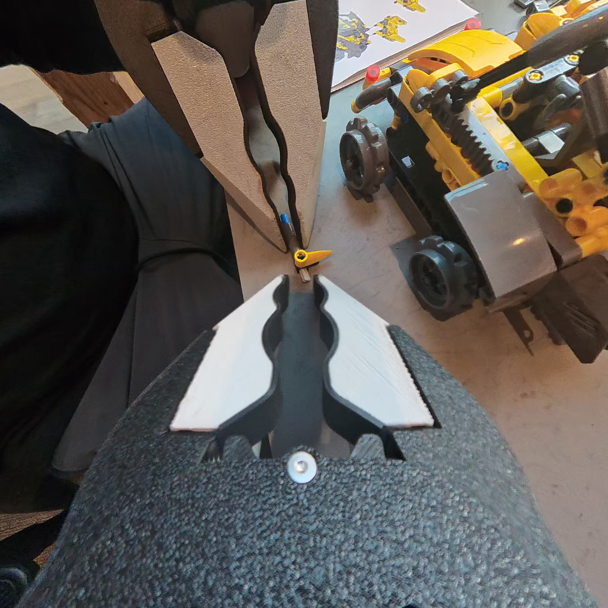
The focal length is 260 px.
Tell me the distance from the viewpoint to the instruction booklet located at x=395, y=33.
19.1cm

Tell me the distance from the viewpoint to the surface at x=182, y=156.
31.7cm

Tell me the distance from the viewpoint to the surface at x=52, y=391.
21.6cm

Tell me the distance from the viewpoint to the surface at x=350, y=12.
20.0cm

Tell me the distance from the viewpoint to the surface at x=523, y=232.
8.9cm

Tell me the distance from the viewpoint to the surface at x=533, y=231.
8.9cm

